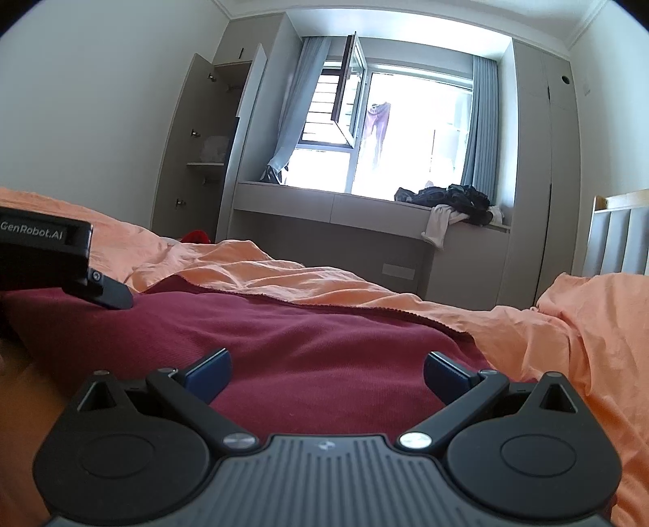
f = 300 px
(1) So how far is the surface at [398, 229] from the surface at [355, 63]?
(A) 1.56 meters
(B) 2.77 meters
(C) 0.87 meters
Solution: (A) 1.56 meters
(2) Estimate how far from the lens the surface at [355, 63] is.
(A) 1.14 meters
(B) 2.01 meters
Solution: (B) 2.01 meters
(3) How far off is the surface at [132, 239] from the surface at [142, 196]?
(A) 1.27 meters
(B) 0.42 meters
(C) 0.74 meters
Solution: (A) 1.27 meters
